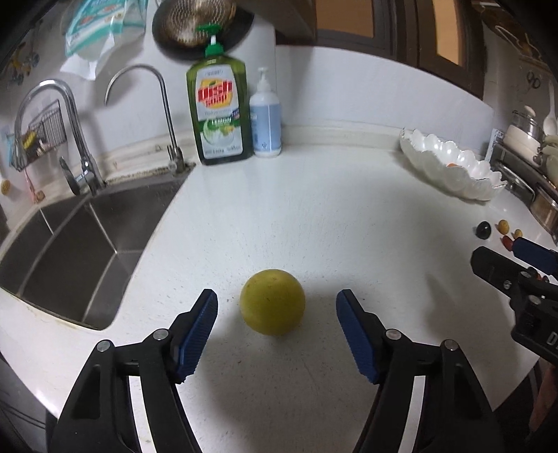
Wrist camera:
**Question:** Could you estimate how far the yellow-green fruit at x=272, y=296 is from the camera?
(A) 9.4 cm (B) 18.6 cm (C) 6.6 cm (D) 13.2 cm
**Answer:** D

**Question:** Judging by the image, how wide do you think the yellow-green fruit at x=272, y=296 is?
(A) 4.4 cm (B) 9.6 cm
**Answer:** A

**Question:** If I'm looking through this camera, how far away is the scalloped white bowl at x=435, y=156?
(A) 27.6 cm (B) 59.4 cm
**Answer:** A

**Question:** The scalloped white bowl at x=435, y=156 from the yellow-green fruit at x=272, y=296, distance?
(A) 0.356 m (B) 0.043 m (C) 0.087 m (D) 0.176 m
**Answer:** A

